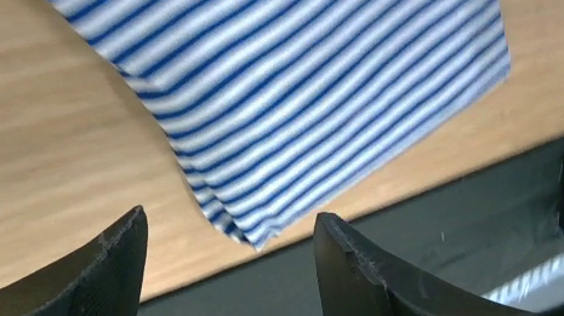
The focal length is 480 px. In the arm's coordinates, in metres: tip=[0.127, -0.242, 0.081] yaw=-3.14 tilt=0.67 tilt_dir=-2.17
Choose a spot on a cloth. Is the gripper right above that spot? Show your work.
Cloth: pixel (298, 21)
Going straight down, the gripper lands at: (173, 159)
Gap right in the picture ≈ 0.048 m
Gap up in the picture ≈ 0.057 m
Picture right, in the arm's axes = (cos(yaw), sin(yaw)) = (cos(-3.14), sin(-3.14)) = (-1.000, -0.002)
Picture up, in the arm's axes = (-sin(yaw), cos(yaw)) = (0.002, -1.000)
Move = gap right × picture right + gap up × picture up = 0.048 × (-1.000, -0.002) + 0.057 × (0.002, -1.000) = (-0.048, -0.057) m
Goal = tip + move = (0.127, -0.242) + (-0.048, -0.057) = (0.079, -0.299) m
Length of the move = √((-0.048)² + (-0.057)²) = 0.075 m
Lined up (within 0.02 m)? 0.075 ≥ 0.02, so no
